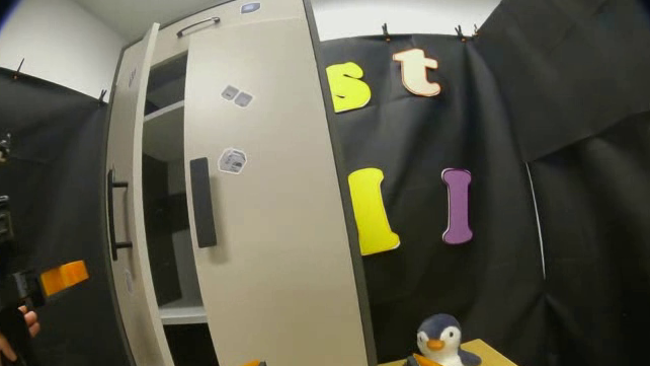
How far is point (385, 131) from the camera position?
1049mm

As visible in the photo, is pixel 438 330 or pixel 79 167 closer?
pixel 438 330

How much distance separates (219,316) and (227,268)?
0.079m

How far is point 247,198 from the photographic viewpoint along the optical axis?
0.417 meters

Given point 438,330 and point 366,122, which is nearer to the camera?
point 438,330

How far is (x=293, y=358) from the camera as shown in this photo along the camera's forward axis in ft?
1.146

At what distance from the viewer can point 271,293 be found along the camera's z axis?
1.247 feet

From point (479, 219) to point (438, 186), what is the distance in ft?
0.642

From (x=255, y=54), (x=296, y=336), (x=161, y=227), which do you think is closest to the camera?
(x=296, y=336)

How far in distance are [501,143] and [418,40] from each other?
64.1 centimetres

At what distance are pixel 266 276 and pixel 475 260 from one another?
816 millimetres

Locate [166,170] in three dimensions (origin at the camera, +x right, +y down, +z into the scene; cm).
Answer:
(-50.9, -7.5, 90.2)

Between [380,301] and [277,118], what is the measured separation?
0.737 metres

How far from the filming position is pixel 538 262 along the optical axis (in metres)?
0.902

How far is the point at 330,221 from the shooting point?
418 mm

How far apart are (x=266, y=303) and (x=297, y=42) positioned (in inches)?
20.52

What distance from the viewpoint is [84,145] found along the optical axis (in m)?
0.694

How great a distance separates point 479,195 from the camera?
3.238 ft

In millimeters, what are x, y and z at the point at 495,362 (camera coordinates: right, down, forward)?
(414, 443, 512)

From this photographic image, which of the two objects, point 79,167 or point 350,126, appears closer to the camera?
point 79,167

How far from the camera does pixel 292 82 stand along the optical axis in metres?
0.487

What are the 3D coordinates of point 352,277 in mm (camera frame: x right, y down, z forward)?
(38, 142, 395)

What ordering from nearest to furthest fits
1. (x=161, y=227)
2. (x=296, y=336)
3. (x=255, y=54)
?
(x=296, y=336)
(x=255, y=54)
(x=161, y=227)
